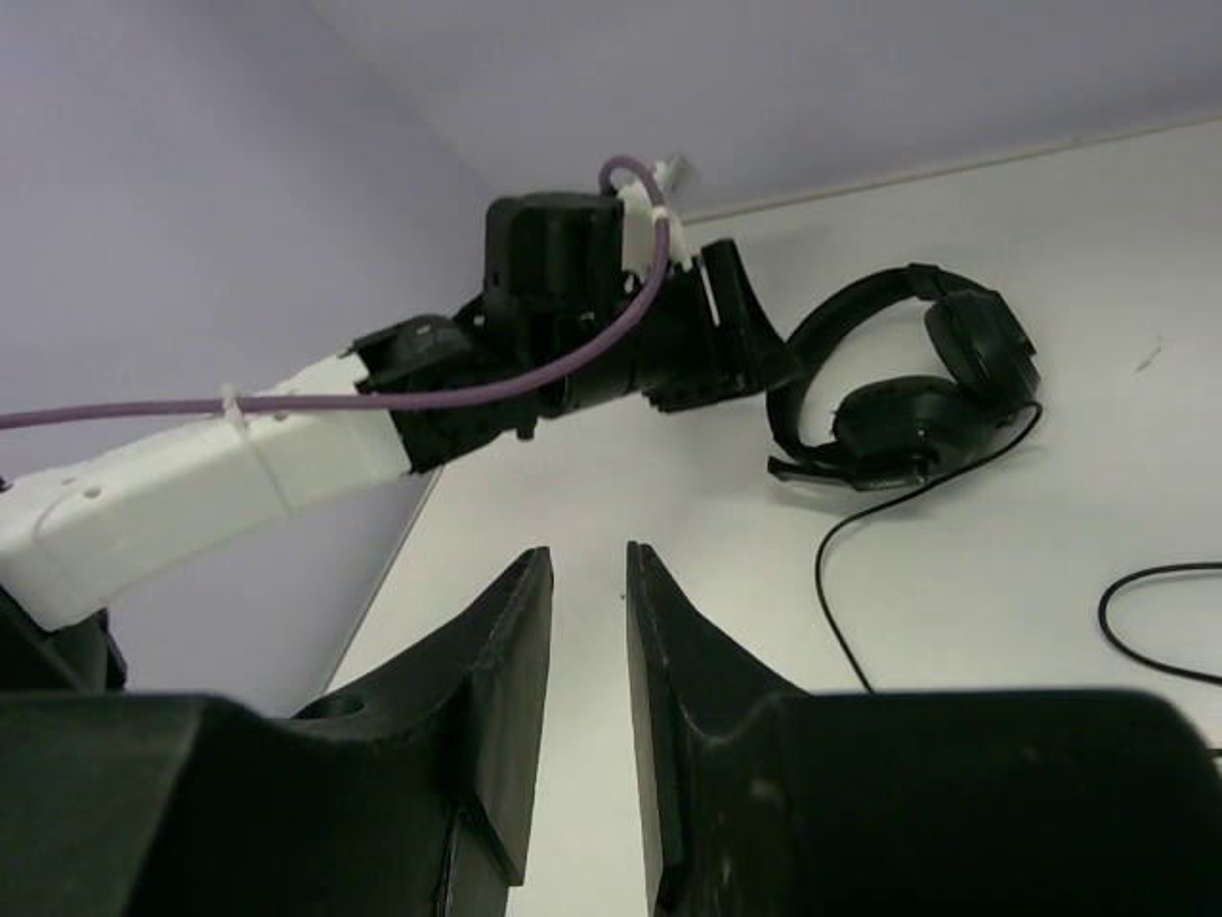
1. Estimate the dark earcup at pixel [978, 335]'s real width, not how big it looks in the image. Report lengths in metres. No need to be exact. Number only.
0.05
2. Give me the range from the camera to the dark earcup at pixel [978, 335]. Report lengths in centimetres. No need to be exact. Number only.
42
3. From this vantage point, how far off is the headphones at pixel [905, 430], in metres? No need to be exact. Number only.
0.43
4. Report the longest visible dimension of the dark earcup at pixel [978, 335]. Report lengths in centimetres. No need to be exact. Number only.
8
